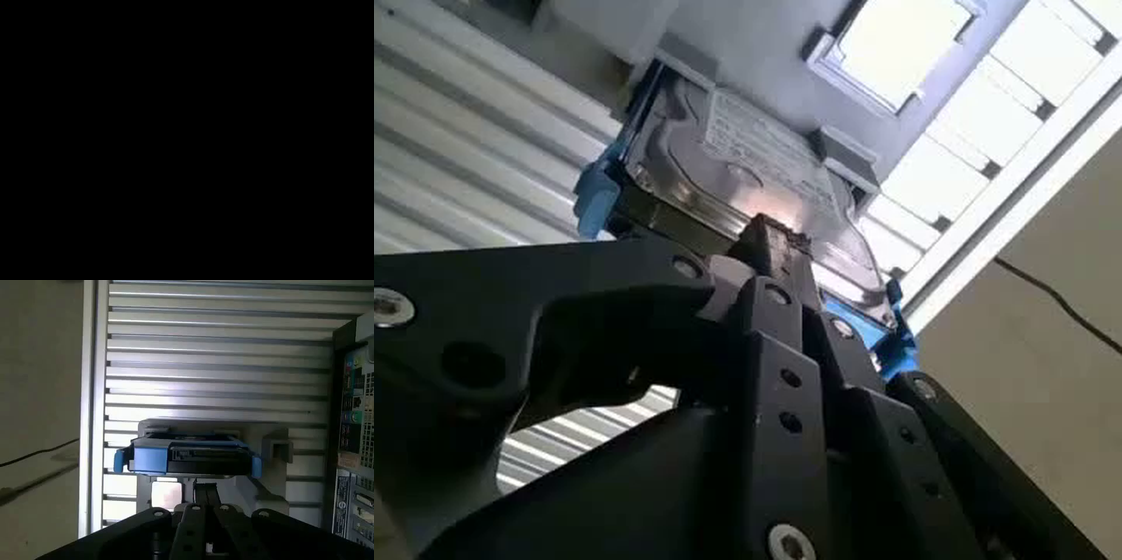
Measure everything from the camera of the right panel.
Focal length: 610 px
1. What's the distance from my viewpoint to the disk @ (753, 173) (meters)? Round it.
0.21 m
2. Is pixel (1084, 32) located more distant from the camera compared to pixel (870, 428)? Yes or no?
Yes
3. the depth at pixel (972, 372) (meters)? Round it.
1.45 m
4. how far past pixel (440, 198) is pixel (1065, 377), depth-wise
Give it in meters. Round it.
1.12 m
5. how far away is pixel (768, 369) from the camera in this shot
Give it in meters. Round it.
0.09 m
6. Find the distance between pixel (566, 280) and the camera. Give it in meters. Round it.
0.09 m
